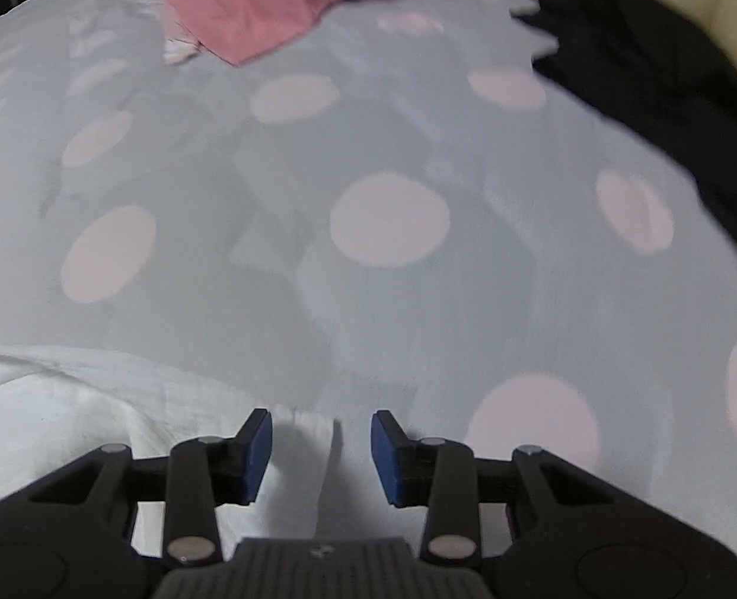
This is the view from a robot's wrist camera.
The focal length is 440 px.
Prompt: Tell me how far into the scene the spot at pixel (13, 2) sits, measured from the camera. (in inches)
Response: I'd estimate 45.4 inches.

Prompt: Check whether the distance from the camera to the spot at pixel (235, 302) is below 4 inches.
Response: nope

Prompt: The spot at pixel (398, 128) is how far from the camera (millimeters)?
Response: About 296 millimeters.

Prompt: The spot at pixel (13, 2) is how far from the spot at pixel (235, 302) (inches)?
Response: About 88.0 inches, straight-line.

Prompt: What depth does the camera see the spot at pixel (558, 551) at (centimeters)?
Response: 5.3 centimeters.

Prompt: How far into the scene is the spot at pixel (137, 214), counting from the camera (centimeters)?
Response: About 25.3 centimeters from the camera.

